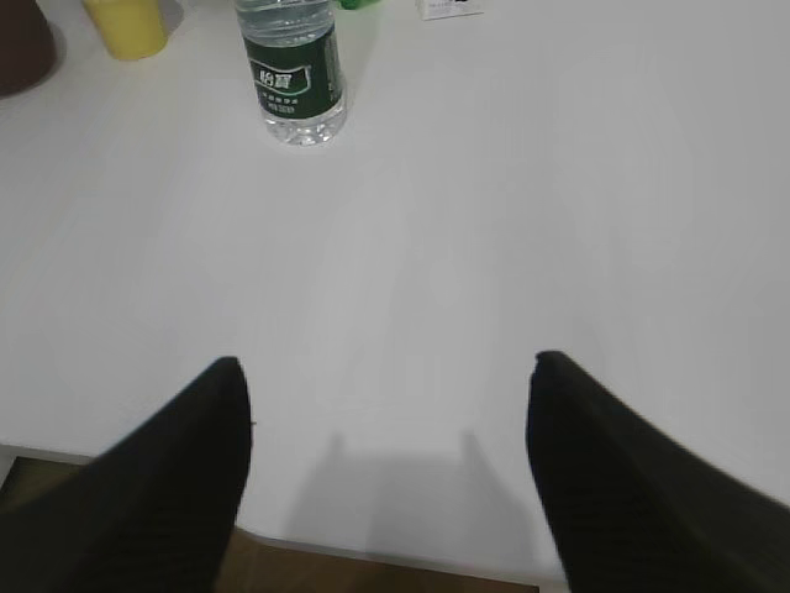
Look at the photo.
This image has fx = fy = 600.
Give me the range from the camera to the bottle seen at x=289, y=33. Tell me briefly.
355 mm or so.

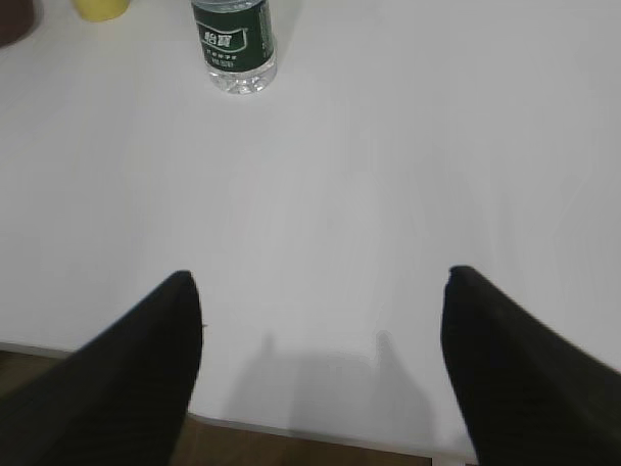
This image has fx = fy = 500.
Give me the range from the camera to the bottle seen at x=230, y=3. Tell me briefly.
354 mm or so.

